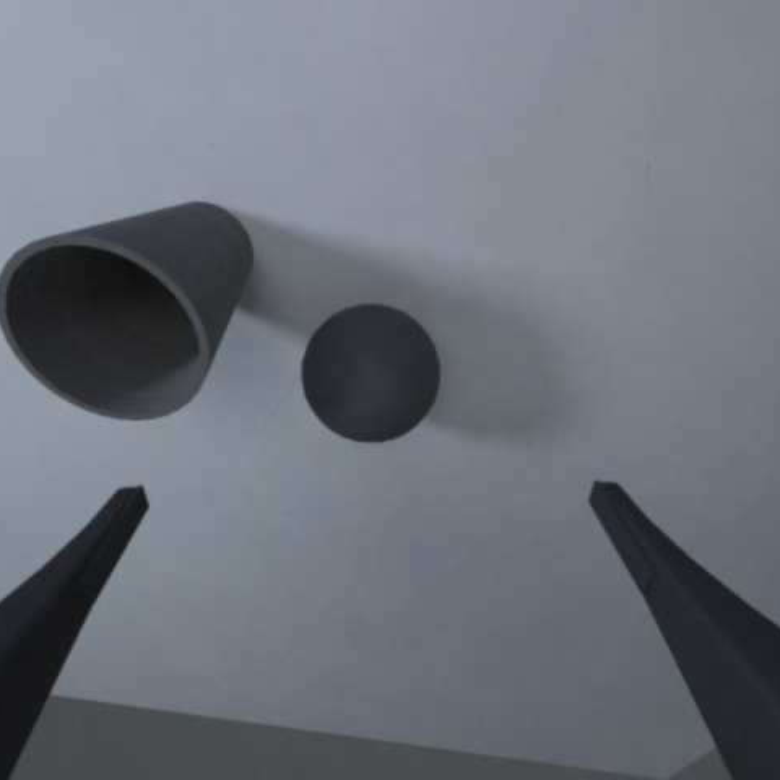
tool tip to the cup located at <125, 312>: 6.7 inches.
the ball located at <371, 372> depth from viewpoint: 8.4 inches.
pixel <576, 335> forward separation from fingertips along the tool axis: 6.8 inches.
closer object to fingertips pixel <738, 472> vs pixel <767, 221>: Pixel <767, 221>.
lateral gap from the gripper to pixel <576, 335>: 4.7 inches right.
